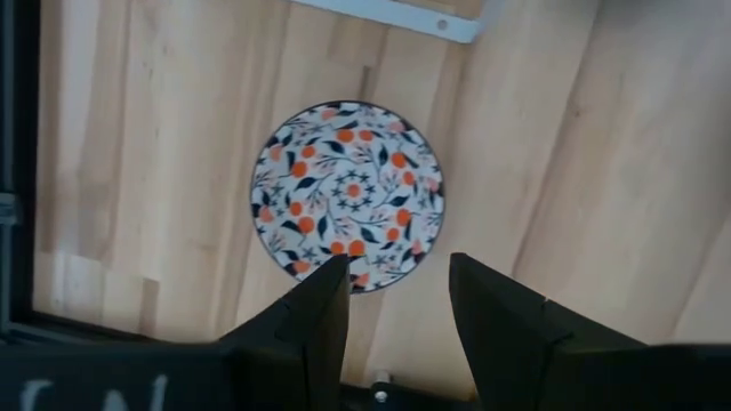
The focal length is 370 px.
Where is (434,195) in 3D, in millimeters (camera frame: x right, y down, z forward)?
(41, -8, 232)

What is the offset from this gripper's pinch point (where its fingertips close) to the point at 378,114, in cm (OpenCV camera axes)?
(-0.4, -7.6, 11.2)

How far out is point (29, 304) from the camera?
31.3 centimetres

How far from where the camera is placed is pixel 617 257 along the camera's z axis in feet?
0.93

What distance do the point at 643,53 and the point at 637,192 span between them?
9.8 cm

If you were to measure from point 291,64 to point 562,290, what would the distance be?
0.27 metres

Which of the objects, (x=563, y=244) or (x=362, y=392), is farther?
(x=362, y=392)

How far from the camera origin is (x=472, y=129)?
26.9 centimetres

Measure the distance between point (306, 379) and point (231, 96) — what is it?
256 millimetres

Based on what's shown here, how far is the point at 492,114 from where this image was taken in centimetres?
26.6

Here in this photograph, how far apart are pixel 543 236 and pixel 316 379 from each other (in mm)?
260

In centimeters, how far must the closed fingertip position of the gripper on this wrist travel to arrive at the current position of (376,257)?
15.6

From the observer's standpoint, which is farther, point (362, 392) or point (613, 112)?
point (362, 392)

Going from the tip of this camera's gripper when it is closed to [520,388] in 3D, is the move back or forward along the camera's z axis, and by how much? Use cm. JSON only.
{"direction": "back", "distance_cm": 4.2}

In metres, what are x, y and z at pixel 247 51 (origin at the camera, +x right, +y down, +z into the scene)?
(-0.087, -0.113, 0.265)

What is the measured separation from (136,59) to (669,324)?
0.46m

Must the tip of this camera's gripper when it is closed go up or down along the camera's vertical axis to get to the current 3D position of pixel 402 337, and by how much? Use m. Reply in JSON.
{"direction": "down", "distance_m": 0.087}

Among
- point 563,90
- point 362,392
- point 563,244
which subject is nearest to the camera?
point 563,90

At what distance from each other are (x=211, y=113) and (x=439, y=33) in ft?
0.57

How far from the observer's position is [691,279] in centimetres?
28.4

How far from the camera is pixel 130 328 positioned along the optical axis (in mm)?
317

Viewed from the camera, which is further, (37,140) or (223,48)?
(37,140)

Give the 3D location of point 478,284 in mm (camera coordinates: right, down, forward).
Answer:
(25, 17, 84)

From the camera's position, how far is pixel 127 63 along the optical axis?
0.888ft

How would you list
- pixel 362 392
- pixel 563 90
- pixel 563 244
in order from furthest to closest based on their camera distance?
pixel 362 392 > pixel 563 244 > pixel 563 90

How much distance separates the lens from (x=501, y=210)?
11.04 inches

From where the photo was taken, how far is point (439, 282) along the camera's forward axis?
29.5 centimetres
